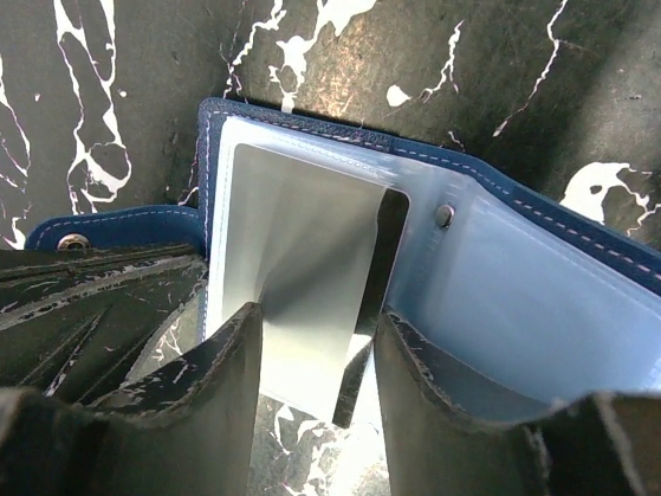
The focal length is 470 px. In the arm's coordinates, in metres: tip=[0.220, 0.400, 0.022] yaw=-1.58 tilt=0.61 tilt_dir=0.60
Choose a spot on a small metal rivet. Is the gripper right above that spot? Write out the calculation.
Small metal rivet: at (73, 240)
Going straight down, the gripper lands at: (318, 318)
Offset right in the picture ~ -0.070 m
Offset up in the picture ~ 0.026 m
Picture right, in the arm's axes = (cos(yaw), sin(yaw)) = (cos(-1.58), sin(-1.58)) = (-0.009, -1.000)
Picture up, in the arm's axes = (-sin(yaw), cos(yaw)) = (1.000, -0.009)
Move = offset right * picture right + offset up * picture up = -0.070 * (-0.009, -1.000) + 0.026 * (1.000, -0.009) = (0.027, 0.070) m
Goal = tip + move = (0.220, 0.400) + (0.027, 0.070) = (0.247, 0.470) m
Length of the move = sqrt(0.027**2 + 0.070**2) = 0.075 m
Lined up (within 0.02 m)? 0.075 >= 0.02, so no
